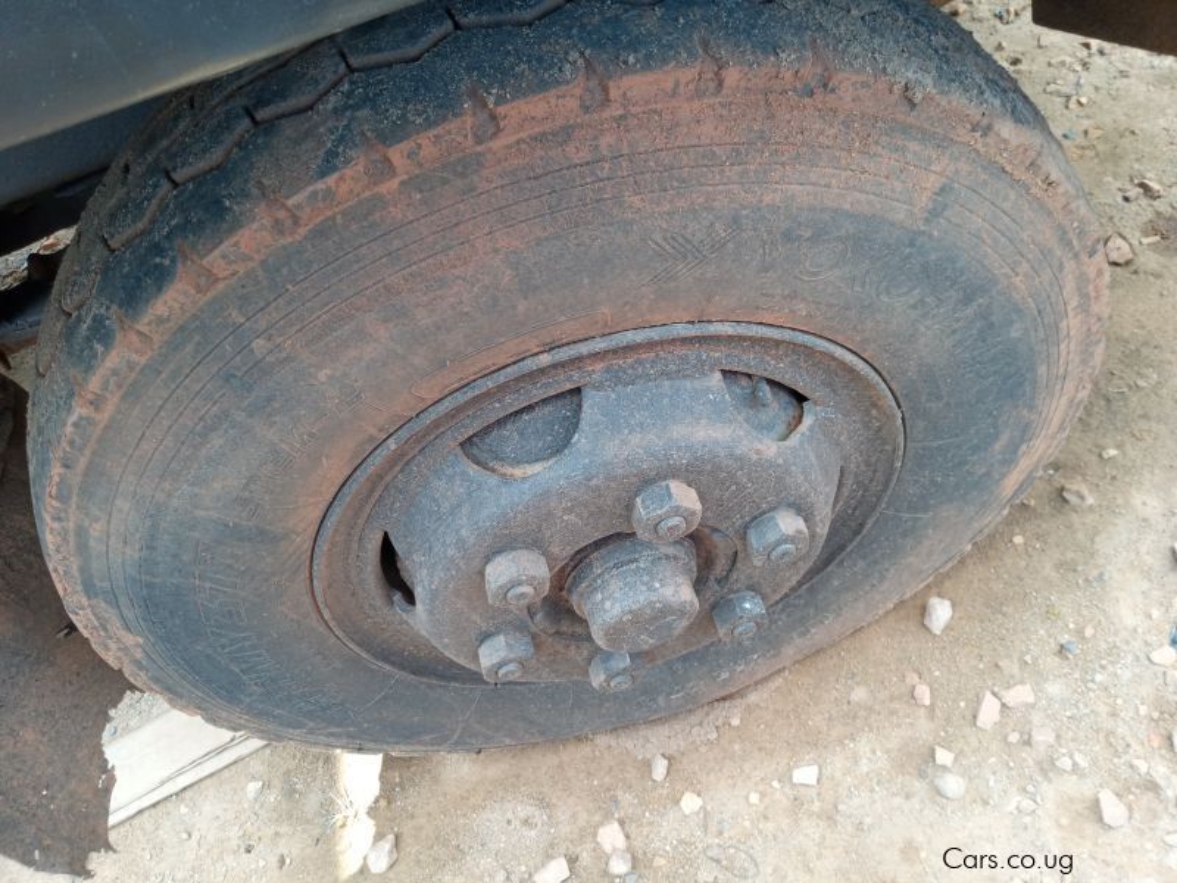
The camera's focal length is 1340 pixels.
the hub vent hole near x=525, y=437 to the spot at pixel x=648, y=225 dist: 18.8 cm.
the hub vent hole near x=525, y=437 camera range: 95.8 cm.
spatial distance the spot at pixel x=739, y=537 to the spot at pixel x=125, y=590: 46.4 cm.
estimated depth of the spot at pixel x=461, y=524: 96.5 cm.
